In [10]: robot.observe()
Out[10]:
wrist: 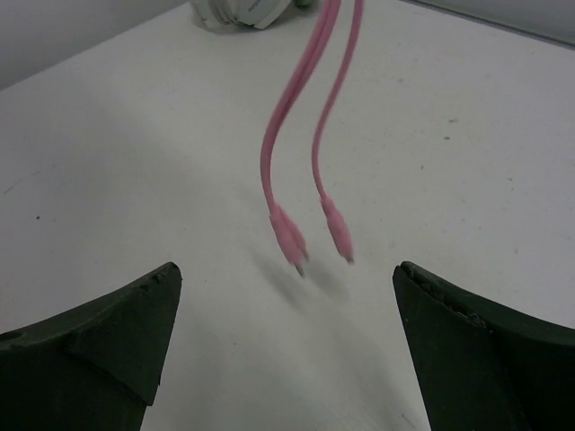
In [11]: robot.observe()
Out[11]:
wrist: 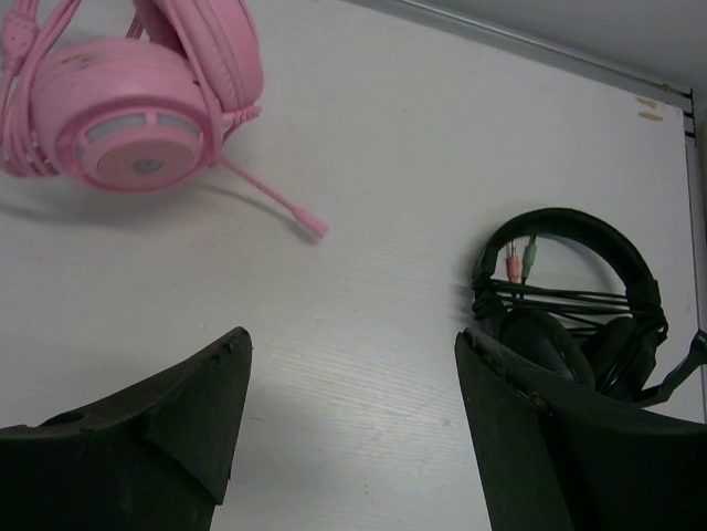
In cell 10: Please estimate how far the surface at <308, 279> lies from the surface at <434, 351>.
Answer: 16.8 centimeters
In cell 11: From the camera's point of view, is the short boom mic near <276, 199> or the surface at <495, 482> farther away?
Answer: The short boom mic near <276, 199>
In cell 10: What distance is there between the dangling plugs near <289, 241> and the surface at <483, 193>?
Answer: 16.9 centimeters
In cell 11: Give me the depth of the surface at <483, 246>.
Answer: 40.4 centimeters
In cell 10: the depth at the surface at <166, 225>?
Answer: 32.9 centimeters
